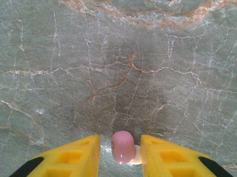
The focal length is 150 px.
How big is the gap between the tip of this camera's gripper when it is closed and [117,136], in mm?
4

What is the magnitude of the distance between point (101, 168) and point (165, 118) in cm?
6.1

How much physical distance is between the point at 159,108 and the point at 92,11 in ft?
0.24

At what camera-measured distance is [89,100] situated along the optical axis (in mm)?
98

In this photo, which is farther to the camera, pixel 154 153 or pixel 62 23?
pixel 62 23

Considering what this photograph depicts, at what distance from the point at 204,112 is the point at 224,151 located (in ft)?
0.11

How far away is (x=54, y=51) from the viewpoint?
9.3 cm

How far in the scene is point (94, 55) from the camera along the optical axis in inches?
3.61

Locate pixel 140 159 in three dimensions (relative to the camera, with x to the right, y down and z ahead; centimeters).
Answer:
(1.4, 5.0, 9.8)

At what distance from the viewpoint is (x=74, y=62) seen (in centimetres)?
9.3

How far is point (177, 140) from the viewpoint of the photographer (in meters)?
0.10

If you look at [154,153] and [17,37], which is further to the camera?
[17,37]

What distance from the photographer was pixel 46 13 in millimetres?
88

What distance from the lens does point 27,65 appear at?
96 mm

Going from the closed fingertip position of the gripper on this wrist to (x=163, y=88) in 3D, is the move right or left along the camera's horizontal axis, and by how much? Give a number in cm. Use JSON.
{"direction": "right", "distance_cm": 2.8}

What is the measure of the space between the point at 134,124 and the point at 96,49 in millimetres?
56

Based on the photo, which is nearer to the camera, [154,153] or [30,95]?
[154,153]

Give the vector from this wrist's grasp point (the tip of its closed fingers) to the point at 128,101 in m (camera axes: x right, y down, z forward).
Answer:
(0.005, -0.026, 0.003)

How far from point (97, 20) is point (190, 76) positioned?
0.07 meters

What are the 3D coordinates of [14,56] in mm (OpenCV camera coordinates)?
(-70, -21, 95)

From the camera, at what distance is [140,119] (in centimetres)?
9.9

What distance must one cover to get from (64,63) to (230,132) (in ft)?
0.39

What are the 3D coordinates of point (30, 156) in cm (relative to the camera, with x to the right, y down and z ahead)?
(-6.9, 5.4, 11.1)

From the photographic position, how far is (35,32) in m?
0.09
